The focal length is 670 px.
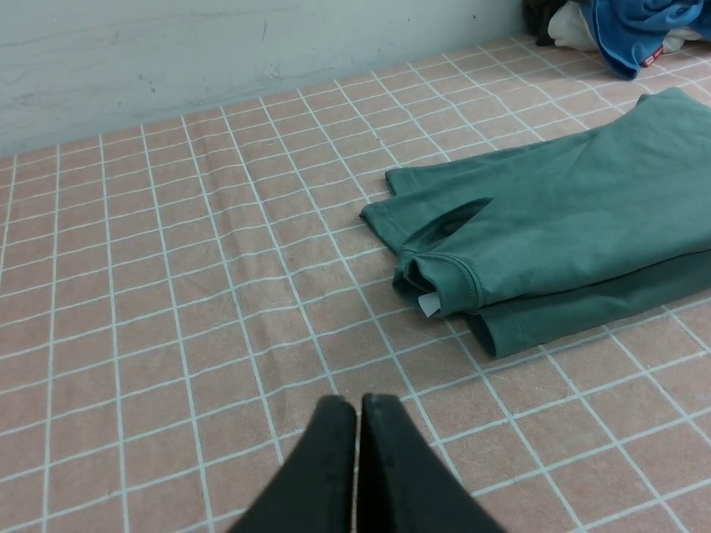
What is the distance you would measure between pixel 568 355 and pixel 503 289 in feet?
0.22

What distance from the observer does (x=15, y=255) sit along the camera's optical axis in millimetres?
612

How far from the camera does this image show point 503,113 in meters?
0.72

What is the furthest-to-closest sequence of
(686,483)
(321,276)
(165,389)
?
1. (321,276)
2. (165,389)
3. (686,483)

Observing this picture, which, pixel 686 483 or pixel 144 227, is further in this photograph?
pixel 144 227

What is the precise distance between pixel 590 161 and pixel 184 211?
14.58 inches

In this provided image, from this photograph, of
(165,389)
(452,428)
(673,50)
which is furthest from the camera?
(673,50)

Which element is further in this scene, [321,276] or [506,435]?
[321,276]

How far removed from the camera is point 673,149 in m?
0.56

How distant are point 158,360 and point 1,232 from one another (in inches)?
10.79

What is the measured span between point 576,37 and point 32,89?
2.062ft

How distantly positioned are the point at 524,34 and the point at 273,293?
0.56 metres

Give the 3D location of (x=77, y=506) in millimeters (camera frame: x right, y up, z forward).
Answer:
(-168, -145, 400)

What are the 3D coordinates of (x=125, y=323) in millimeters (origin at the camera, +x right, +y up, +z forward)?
(-181, -45, 524)

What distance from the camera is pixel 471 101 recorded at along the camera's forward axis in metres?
0.76

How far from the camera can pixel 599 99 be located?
0.73 meters

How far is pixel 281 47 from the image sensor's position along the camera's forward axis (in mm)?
810

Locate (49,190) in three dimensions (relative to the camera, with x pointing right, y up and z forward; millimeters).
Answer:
(-320, 79, 698)

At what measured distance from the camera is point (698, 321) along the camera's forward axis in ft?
1.52

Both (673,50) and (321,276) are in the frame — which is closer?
(321,276)

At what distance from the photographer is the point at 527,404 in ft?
1.39

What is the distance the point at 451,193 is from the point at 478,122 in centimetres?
15.0

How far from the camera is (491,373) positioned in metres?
0.45
